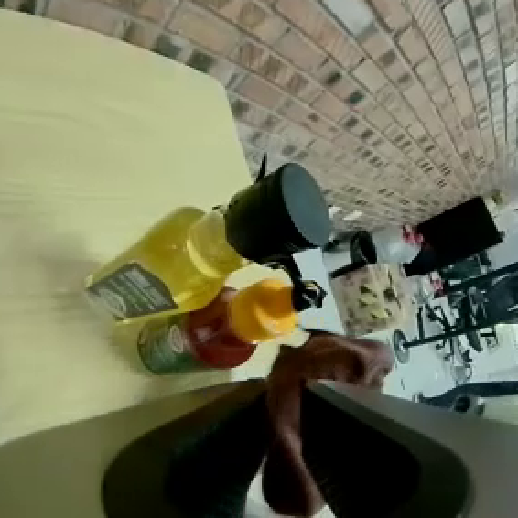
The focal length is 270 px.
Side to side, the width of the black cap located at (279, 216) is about 3.8 centimeters.
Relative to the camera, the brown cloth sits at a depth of 18.6 centimeters.
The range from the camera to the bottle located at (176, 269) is 12.8 centimeters.
